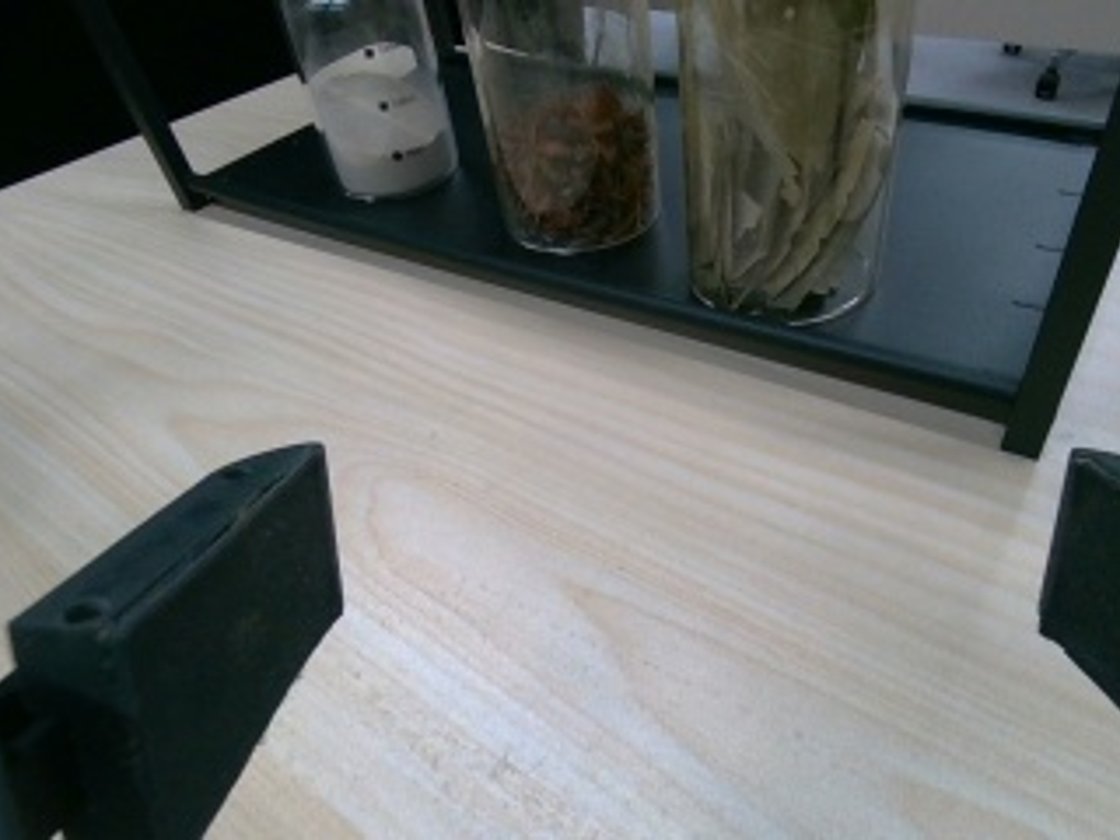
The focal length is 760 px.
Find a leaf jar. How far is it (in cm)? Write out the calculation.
Pixel: (792, 148)
Edges: (684, 162), (890, 162)
Apparent span = 890 - 684 = 206 px
Actual span ~ 6.0 cm
Depth = focal length * actual span / apparent span = 760 * 6.0 / 206 = 22.1 cm
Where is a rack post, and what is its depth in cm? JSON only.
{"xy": [1100, 225], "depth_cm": 16.2}
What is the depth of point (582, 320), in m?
0.276
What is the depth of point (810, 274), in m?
0.235
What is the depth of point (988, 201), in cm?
29.4
